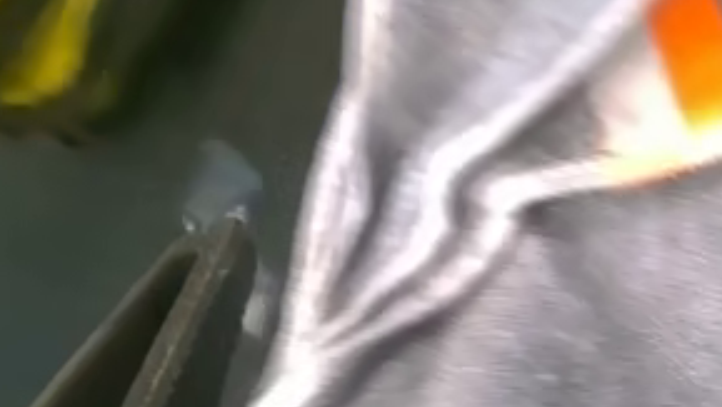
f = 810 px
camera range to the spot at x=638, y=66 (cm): 19.8
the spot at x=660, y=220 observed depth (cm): 20.1
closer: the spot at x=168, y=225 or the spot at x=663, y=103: spot at x=663, y=103
